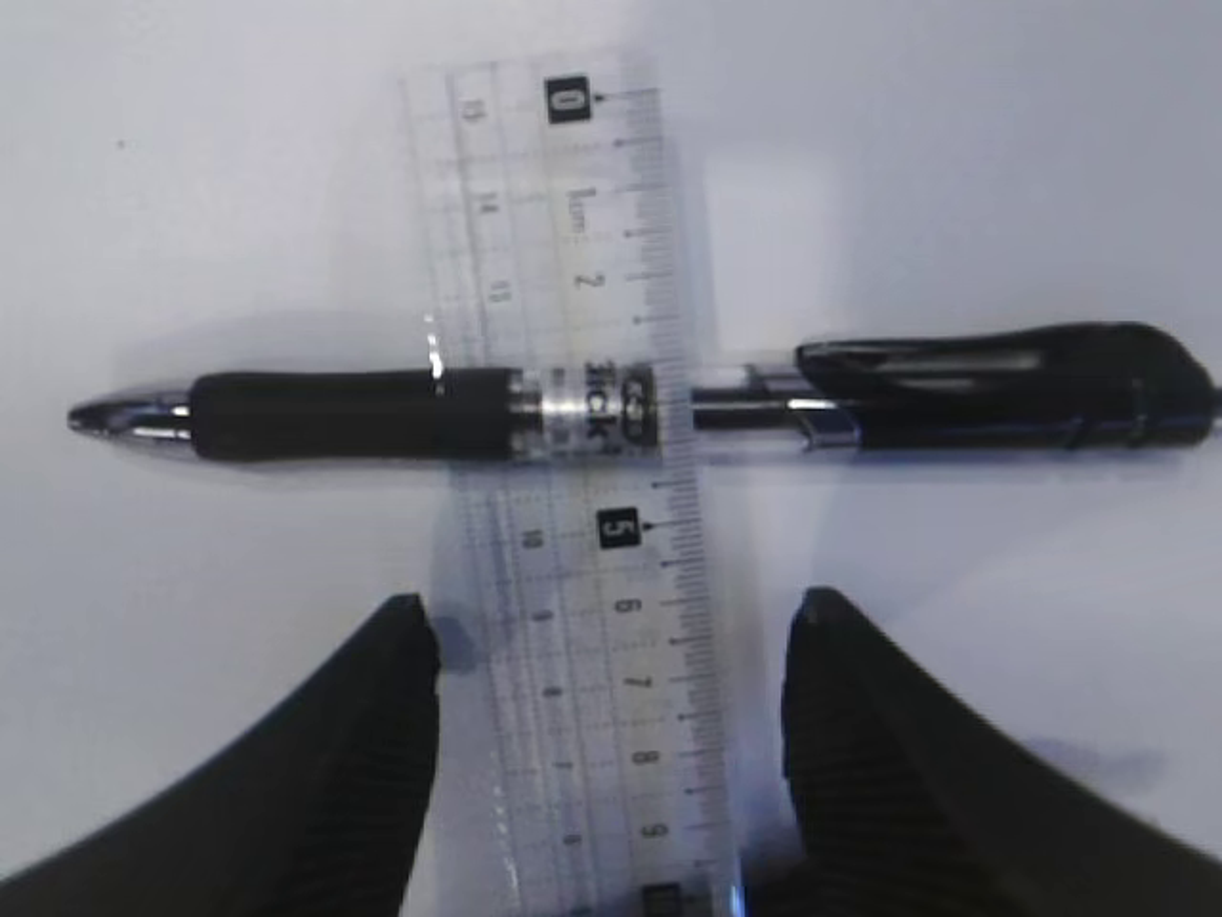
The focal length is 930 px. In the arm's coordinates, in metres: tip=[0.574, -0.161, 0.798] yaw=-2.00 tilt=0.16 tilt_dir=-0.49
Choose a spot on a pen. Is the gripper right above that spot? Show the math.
Pen: at (631, 405)
Where the gripper would land: (604, 618)
Gap right in the image ≈ 0.003 m
Gap up in the image ≈ 0.029 m
Image right, in the arm's axes = (cos(yaw), sin(yaw)) = (cos(-2.00), sin(-2.00)) = (-0.416, -0.909)
Image up, in the arm's axes = (-sin(yaw), cos(yaw)) = (0.909, -0.416)
Move = gap right × image right + gap up × image up = 0.003 × (-0.416, -0.909) + 0.029 × (0.909, -0.416) = (0.025, -0.015) m
New position = tip + move = (0.574, -0.161) + (0.025, -0.015) = (0.599, -0.176) m
Distance to move = √(0.025² + (-0.015)²) = 0.029 m
Lined up (within 0.02 m)? 0.029 ≥ 0.02, so no
